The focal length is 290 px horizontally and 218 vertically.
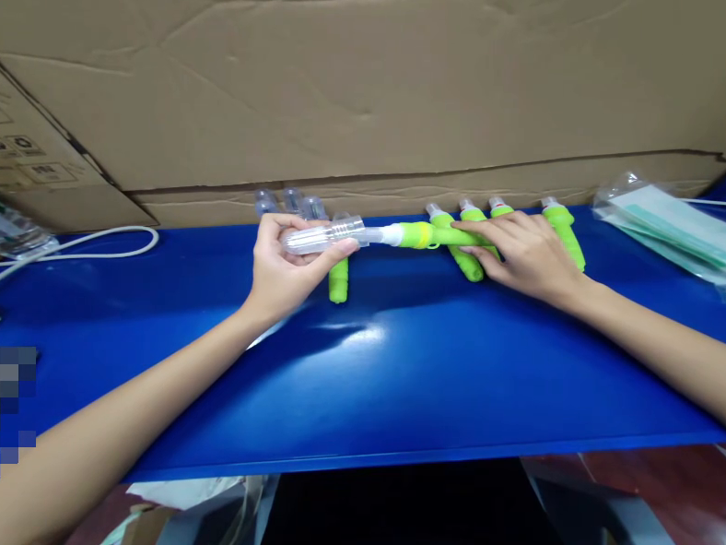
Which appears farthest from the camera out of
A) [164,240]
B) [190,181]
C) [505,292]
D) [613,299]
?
[164,240]

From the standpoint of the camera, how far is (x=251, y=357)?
0.934 ft

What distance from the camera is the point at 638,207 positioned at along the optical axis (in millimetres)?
412

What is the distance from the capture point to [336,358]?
0.288 meters

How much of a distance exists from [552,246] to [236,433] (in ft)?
1.134

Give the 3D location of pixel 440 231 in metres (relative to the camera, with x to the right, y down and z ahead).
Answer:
(0.078, -0.055, 0.294)

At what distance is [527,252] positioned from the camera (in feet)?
0.863

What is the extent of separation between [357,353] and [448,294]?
0.451 feet

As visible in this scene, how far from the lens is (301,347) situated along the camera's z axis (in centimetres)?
29.5

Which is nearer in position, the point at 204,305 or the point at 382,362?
the point at 382,362

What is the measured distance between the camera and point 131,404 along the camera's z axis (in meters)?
0.208

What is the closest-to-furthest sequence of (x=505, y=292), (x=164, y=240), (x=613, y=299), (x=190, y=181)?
(x=613, y=299) < (x=505, y=292) < (x=190, y=181) < (x=164, y=240)

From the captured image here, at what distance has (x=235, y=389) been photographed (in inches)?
10.34

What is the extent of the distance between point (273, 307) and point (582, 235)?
0.487 metres

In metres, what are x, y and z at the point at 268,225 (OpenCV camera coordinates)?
(-0.083, -0.054, 0.255)

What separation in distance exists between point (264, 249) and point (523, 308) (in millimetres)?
278

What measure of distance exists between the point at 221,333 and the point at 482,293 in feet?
0.899

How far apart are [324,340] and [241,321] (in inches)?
3.61

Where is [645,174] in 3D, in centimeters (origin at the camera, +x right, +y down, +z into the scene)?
(42.0, -19.2, 43.2)

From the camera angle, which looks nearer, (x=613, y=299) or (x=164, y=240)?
(x=613, y=299)

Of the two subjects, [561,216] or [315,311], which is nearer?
[315,311]

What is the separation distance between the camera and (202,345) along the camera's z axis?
0.768 ft

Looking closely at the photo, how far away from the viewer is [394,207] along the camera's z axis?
446 millimetres
